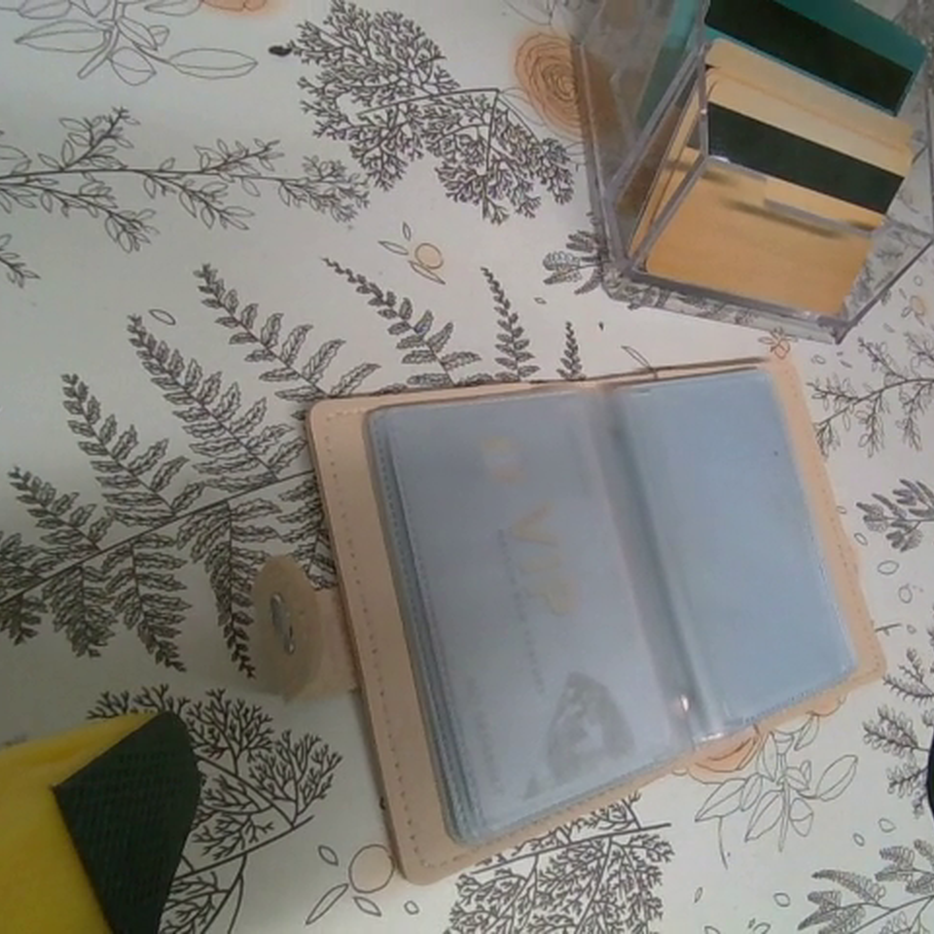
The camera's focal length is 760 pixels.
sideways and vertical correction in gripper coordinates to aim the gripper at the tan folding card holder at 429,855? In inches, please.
Left: 1.0 inches; down: 2.6 inches.
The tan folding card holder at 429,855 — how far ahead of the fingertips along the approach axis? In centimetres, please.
Roughly 3.5 centimetres.
